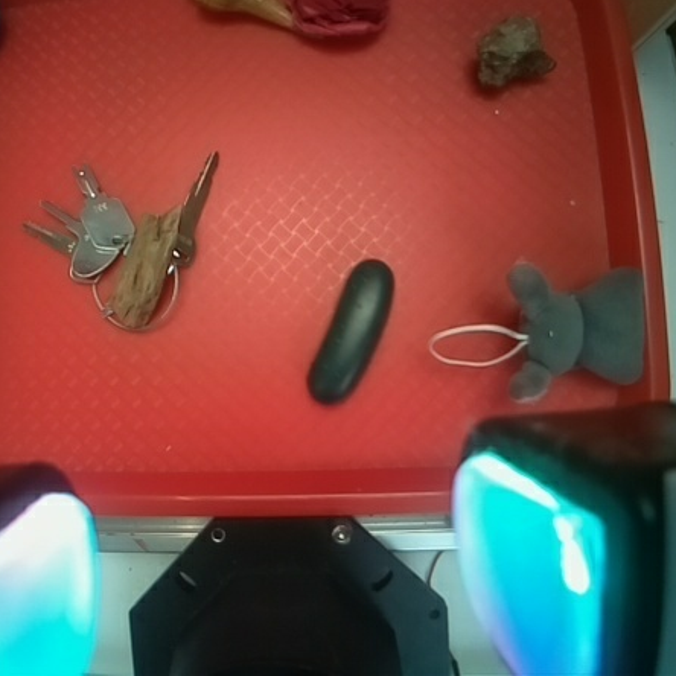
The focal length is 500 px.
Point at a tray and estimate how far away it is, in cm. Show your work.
Location: (274, 433)
Edge pixels: (264, 26), (268, 510)
Span in the image = √((268 − 264)² + (510 − 26)²) = 484 px
Physical span ≈ 24.7 cm
Depth = focal length × physical span ÷ span in the image = 500 × 24.7 ÷ 484 = 25.5 cm
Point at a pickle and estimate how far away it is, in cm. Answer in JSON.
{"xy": [352, 332], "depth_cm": 23.6}
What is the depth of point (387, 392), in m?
0.247
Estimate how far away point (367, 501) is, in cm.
23.0
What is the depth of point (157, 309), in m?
0.255
